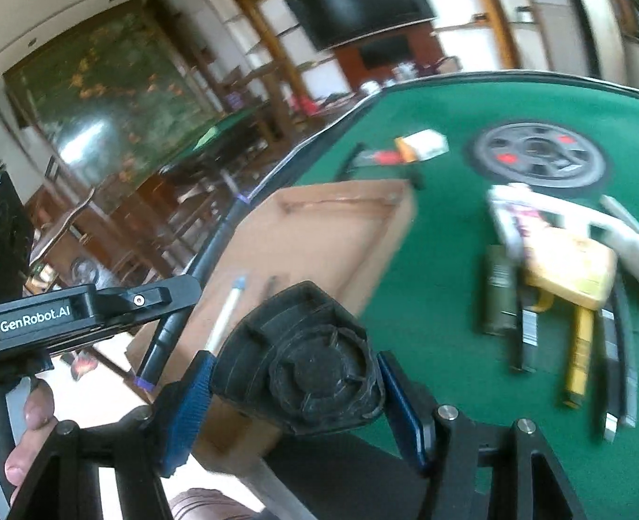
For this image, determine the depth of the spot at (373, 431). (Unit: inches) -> 6.1 inches
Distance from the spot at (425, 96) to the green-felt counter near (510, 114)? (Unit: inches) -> 9.9 inches
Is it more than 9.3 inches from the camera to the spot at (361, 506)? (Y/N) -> N
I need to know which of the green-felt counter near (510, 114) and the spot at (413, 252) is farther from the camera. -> The green-felt counter near (510, 114)
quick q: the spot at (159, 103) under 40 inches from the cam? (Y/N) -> N
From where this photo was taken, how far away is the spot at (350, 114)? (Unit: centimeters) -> 63.2 centimeters
